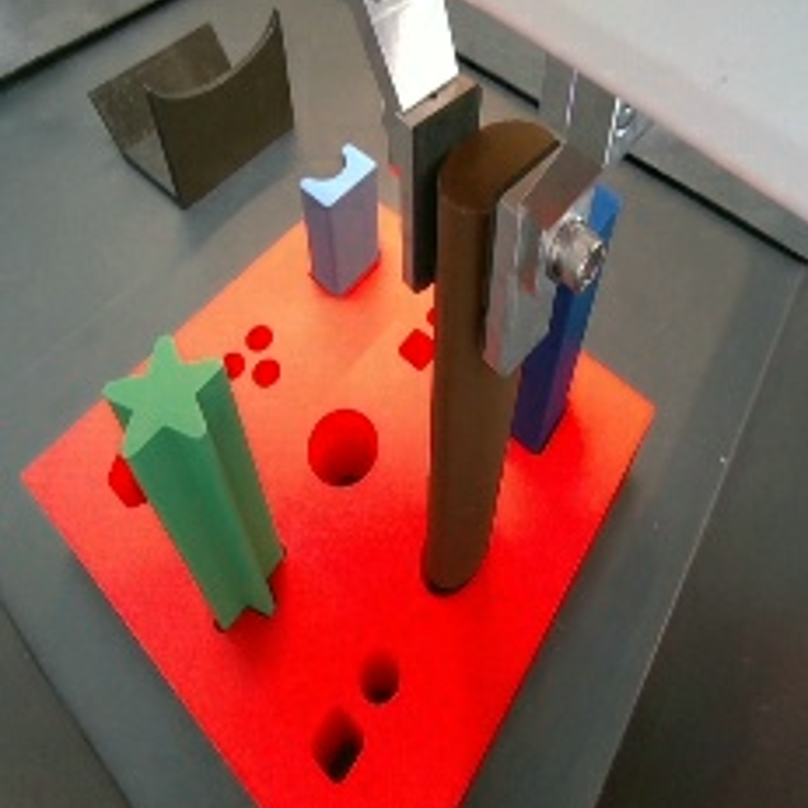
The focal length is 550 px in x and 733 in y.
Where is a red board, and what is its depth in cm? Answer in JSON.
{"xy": [358, 715], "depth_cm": 22.0}
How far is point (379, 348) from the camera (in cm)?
30.8
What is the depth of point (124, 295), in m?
0.39
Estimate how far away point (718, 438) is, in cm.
34.9
